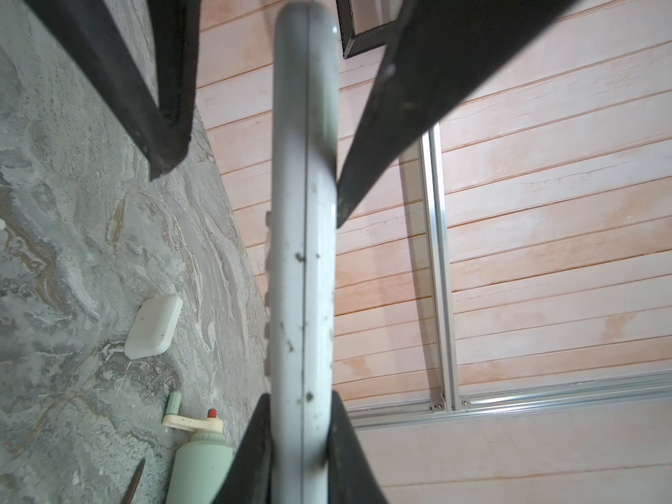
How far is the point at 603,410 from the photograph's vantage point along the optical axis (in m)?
0.723

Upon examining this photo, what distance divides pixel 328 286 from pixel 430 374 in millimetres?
761

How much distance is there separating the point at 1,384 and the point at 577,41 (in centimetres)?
78.4

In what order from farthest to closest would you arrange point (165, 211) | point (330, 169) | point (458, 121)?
point (458, 121)
point (165, 211)
point (330, 169)

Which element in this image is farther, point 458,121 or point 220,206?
point 458,121

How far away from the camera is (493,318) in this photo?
2.263ft

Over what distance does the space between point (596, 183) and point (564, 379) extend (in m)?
0.430

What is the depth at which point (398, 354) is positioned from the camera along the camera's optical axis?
2.341 feet

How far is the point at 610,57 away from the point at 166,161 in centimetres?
72.1

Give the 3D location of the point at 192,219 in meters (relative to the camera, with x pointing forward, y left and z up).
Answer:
(0.367, 0.200, 0.042)

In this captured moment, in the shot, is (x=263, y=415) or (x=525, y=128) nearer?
(x=263, y=415)

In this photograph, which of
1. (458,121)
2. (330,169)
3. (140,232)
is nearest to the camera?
(330,169)

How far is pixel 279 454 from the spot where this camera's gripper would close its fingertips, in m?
0.029

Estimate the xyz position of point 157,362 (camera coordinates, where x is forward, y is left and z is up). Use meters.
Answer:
(0.251, 0.172, -0.099)

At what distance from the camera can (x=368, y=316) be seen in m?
0.669

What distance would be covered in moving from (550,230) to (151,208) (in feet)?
2.333

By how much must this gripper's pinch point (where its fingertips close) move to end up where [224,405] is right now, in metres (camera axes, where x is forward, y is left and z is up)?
(0.266, 0.136, -0.142)

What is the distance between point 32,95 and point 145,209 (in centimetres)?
12.0

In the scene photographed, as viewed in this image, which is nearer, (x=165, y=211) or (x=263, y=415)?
(x=263, y=415)

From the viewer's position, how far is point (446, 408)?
2.386 ft

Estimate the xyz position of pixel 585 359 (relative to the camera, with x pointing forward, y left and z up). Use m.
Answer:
(0.734, -0.559, -0.228)

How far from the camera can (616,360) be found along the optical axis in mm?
737

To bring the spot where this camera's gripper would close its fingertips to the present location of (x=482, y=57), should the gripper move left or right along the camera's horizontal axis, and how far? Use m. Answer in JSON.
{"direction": "right", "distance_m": 0.034}

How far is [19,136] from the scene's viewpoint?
0.160 meters

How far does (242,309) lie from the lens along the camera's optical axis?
47.8cm

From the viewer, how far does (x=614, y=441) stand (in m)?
0.670

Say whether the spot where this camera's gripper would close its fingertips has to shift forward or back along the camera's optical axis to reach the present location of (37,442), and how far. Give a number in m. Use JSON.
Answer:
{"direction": "forward", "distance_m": 0.049}
